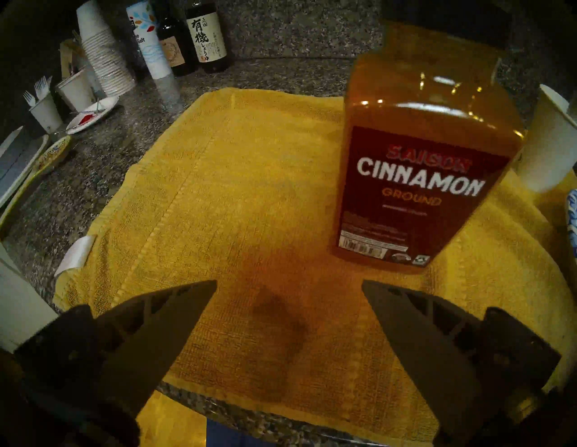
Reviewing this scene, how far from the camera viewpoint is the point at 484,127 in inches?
2.49

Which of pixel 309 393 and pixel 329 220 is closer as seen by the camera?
pixel 309 393

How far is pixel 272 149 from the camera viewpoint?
26.0 cm

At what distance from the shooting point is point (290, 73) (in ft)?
1.36

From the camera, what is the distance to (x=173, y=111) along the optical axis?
374mm

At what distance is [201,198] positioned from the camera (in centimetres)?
22.5

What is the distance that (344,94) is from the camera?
0.34 metres

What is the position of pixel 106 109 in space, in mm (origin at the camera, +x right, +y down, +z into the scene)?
(-424, -268, 427)

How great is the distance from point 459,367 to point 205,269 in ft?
0.56

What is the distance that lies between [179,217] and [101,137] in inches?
13.11

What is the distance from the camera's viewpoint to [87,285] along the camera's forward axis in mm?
176

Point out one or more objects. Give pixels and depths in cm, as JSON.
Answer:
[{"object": "cinnamon", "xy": [421, 175], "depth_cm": 8.7}]

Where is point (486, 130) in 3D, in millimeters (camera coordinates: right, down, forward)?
(69, -33, 63)

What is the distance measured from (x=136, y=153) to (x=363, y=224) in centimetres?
34.5

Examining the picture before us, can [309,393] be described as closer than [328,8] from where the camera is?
Yes

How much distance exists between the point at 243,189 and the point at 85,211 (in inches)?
8.55

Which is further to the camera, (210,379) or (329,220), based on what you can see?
(329,220)

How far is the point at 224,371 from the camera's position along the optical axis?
0.434 feet
